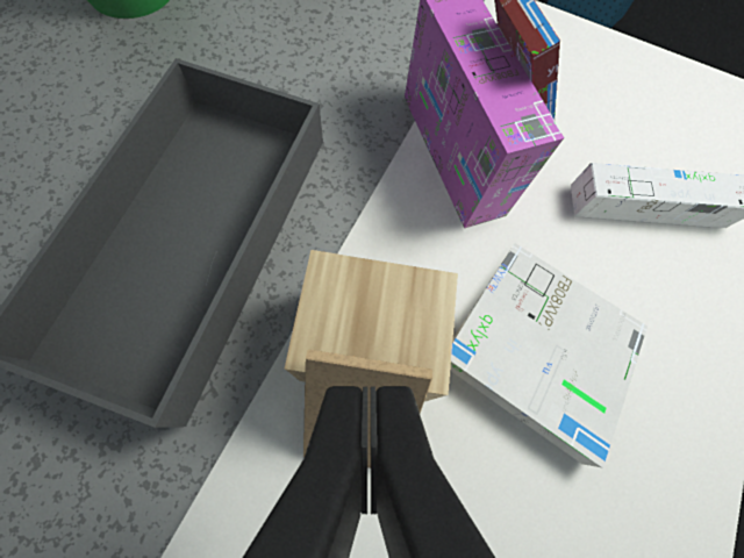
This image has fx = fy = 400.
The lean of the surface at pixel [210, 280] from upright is 90 deg.
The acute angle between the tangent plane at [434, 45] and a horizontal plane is 90 deg.
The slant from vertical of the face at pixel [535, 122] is 90 deg.
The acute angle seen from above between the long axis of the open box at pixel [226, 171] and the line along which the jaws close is 71 deg.
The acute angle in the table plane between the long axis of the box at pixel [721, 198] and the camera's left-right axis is 4 deg.
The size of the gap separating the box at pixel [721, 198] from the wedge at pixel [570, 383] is 4.3 centimeters.
